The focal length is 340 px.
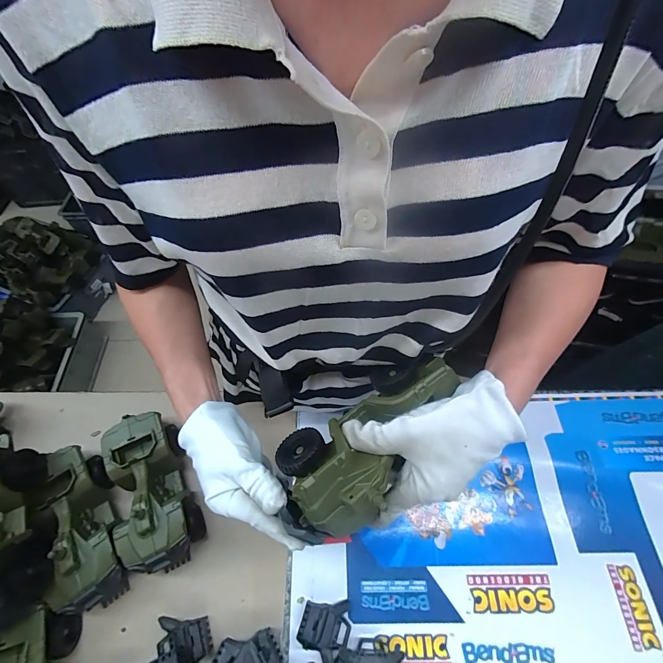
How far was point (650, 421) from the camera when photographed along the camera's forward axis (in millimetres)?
496

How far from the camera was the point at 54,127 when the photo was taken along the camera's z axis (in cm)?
21.0

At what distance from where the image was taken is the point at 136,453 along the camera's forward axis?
0.456 metres

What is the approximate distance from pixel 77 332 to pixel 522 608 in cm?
143.5

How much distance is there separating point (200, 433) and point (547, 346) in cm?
31.4

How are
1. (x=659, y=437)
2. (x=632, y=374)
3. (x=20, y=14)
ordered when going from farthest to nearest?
(x=632, y=374), (x=659, y=437), (x=20, y=14)

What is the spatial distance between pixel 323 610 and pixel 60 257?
1.476 meters

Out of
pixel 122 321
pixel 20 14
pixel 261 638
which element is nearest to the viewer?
pixel 20 14

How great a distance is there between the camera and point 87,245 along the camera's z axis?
1339 mm

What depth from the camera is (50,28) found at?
0.538 feet

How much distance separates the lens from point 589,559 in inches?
16.57

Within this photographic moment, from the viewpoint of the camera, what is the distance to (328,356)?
312mm

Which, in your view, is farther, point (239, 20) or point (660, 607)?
point (660, 607)

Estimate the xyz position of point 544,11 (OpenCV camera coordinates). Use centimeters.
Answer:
(8.7, -13.1, 14.0)

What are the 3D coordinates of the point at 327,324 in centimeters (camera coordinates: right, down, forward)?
(-0.3, -0.6, 28.1)

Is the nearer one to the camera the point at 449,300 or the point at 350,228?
the point at 350,228

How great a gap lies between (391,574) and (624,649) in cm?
26.0

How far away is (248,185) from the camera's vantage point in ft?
0.620

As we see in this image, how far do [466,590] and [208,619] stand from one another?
30.9cm

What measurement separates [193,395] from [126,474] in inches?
7.73

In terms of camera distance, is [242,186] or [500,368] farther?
[500,368]

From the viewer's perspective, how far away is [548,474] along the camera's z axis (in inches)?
18.42

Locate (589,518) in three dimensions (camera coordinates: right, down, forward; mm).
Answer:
(336, 243, 445)
